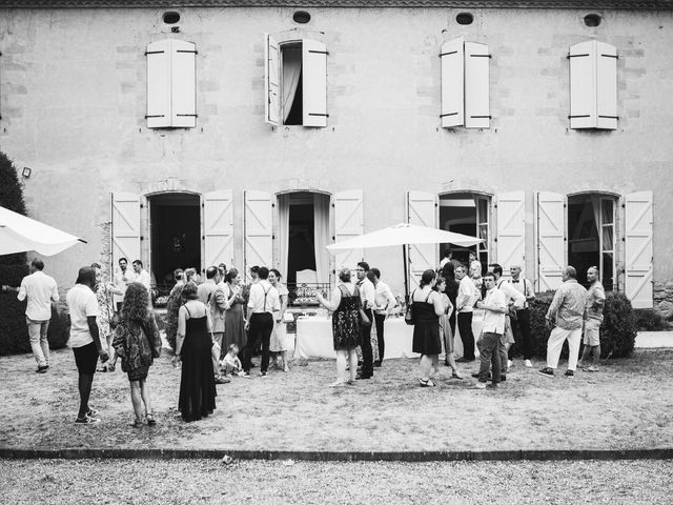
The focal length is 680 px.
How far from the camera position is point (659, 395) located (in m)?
7.80

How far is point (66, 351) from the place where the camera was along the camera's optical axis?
11.6 meters

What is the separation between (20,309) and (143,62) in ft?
18.0

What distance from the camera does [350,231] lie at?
13.5 m

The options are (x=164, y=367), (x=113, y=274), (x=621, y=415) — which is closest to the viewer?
(x=621, y=415)

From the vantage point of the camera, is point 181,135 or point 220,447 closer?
point 220,447

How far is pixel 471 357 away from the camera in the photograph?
10.2 m

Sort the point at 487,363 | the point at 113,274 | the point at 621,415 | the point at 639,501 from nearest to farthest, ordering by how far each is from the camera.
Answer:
1. the point at 639,501
2. the point at 621,415
3. the point at 487,363
4. the point at 113,274

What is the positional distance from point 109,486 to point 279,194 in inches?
360

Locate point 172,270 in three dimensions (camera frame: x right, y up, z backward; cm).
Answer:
(-382, -43, -1591)

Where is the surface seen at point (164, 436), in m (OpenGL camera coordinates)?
(-1.57, -1.68, -6.21)

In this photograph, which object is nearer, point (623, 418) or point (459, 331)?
point (623, 418)

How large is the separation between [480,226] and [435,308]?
6.29 meters

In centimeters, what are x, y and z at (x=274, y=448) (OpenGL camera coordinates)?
(-52, -165, -571)

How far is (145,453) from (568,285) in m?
5.66

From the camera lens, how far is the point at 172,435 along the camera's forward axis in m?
6.26

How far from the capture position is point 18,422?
677 centimetres

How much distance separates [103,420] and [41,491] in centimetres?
192

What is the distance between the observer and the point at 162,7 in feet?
44.8

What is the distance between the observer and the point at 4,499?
474 cm

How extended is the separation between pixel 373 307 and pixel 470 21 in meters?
7.19

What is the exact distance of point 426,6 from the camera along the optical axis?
541 inches

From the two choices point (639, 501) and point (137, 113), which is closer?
point (639, 501)
